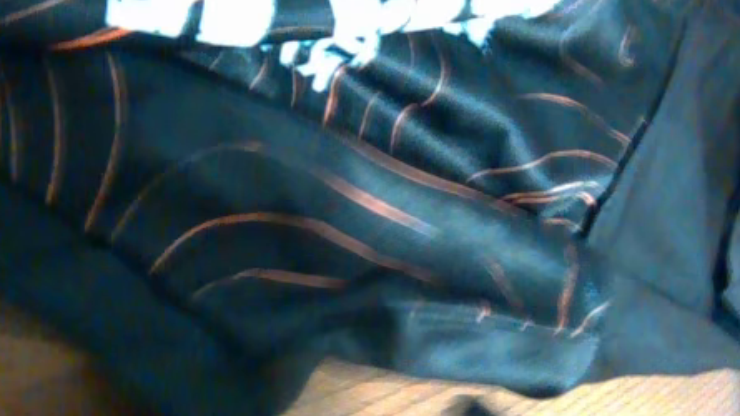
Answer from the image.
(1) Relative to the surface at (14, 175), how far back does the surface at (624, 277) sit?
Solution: Around 13.0 cm, I think.
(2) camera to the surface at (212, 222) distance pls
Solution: About 9.8 cm from the camera.
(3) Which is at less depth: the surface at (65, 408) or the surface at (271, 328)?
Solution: The surface at (65, 408) is nearer the lens.
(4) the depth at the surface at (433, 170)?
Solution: Close to 13.7 cm.
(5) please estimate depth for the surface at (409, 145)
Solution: It's about 13.3 cm away.
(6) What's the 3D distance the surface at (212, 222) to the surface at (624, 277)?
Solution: Roughly 16.8 cm.
